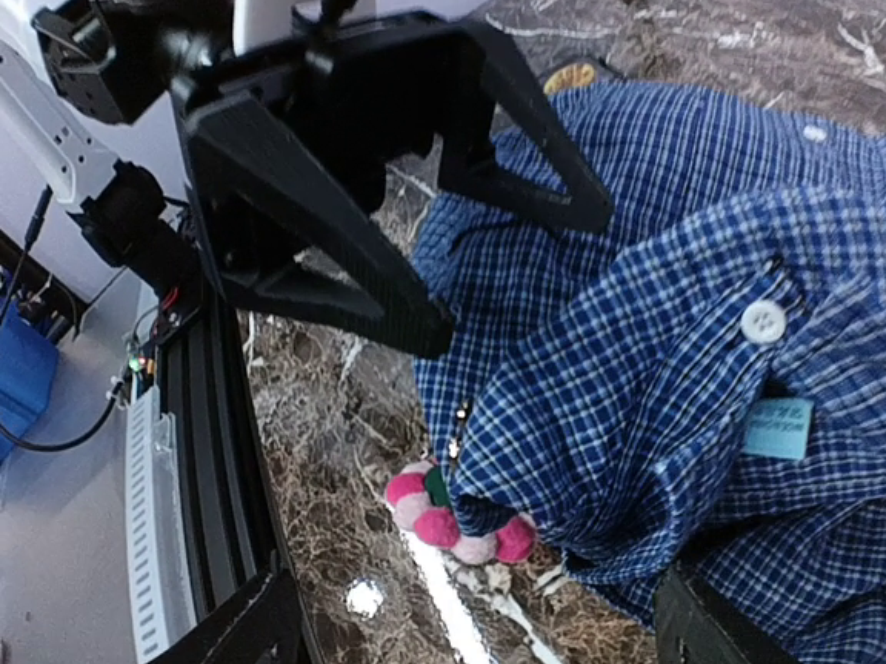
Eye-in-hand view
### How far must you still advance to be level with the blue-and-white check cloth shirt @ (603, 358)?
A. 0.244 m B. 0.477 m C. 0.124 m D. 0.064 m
D

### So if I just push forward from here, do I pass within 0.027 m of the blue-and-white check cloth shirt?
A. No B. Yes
A

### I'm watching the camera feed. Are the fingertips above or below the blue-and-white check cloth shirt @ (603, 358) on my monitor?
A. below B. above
A

